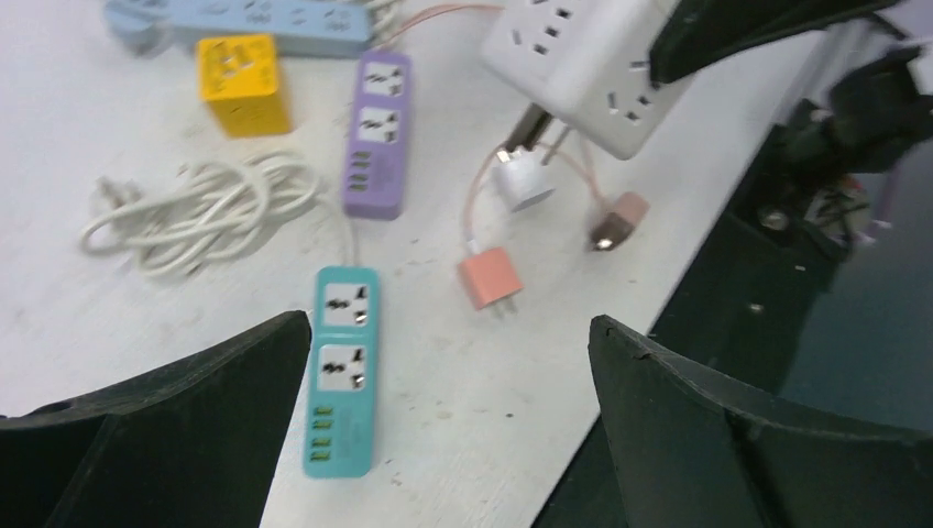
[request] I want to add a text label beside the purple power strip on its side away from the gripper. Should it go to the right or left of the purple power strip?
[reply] left
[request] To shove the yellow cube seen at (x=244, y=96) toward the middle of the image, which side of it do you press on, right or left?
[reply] left
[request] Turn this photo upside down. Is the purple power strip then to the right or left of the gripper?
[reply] right
